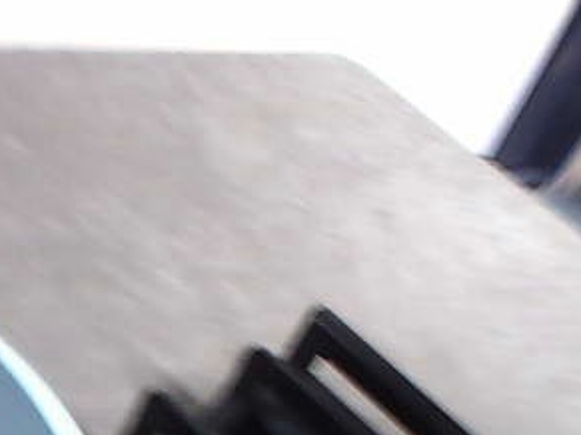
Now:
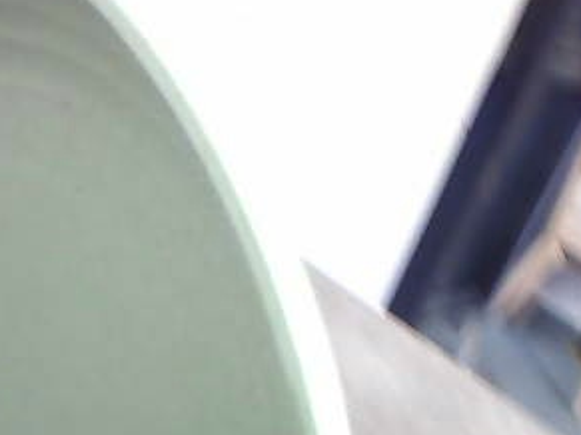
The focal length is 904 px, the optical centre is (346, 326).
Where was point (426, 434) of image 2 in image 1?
[565, 299]
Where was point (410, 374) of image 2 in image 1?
[545, 246]
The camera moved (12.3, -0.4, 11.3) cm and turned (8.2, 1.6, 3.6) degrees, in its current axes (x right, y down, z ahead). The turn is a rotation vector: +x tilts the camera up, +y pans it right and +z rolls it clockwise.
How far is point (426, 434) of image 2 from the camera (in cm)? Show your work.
Same point in image 1: (565, 299)
Lens distortion: small
Corrected for the turn = (565, 299) rotated by (-8.2, -1.6, -3.6) degrees = (541, 416)
Parallax in x = 541 − 426 = 115 px
Pixels from centre = 541 − 346 = 195 px
Depth = (focal length × move right − pixels from centre × move ahead) / parallax = (904 × 12.3 − 195 × 11.3) / 115 = (11119.2 − 2203.5) / 115 = 8915.7 / 115 = 77.5 cm
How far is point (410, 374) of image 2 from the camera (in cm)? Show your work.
Same point in image 1: (545, 246)
Lens distortion: small
Corrected for the turn = (545, 246) rotated by (-8.2, -1.6, -3.6) degrees = (517, 364)
Parallax in x = 517 − 410 = 107 px
Pixels from centre = 517 − 346 = 171 px
Depth = (focal length × move right − pixels from centre × move ahead) / parallax = (904 × 12.3 − 171 × 11.3) / 107 = (11119.2 − 1932.3) / 107 = 9186.9 / 107 = 85.9 cm
